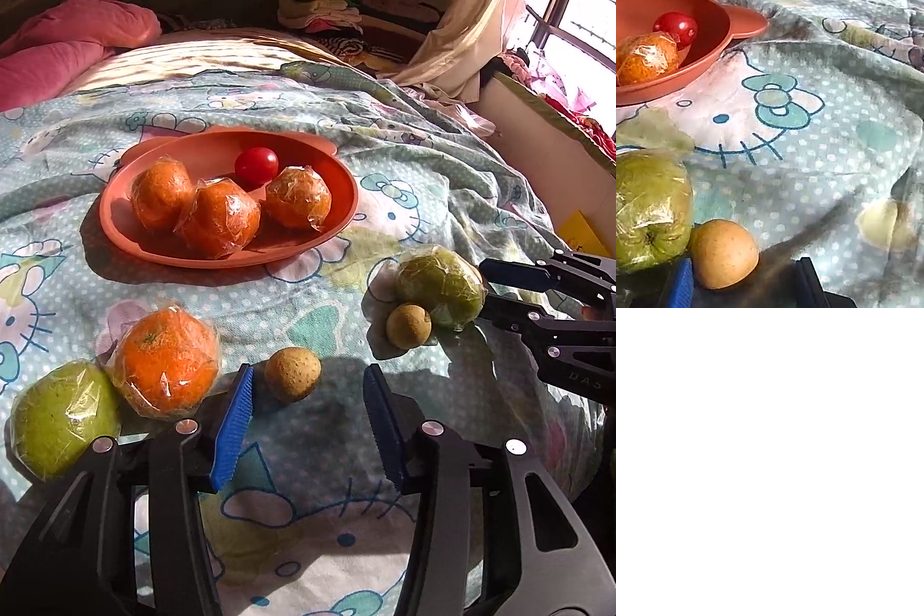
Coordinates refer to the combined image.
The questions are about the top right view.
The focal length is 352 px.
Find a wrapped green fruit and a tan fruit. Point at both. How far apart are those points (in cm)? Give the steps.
Wrapped green fruit: pixel (641, 210), depth ≈ 11.1 cm
Tan fruit: pixel (725, 253), depth ≈ 11.9 cm
Gap across the image ≈ 3.1 cm
Depth gap = 11.9 − 11.1 = 0.8 cm
Distance = √(gap across the image² + depth gap²) = √(3.1² + 0.8²) = 3.2 cm
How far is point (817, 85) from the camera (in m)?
0.18
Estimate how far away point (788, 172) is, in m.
0.15
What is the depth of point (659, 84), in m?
0.17
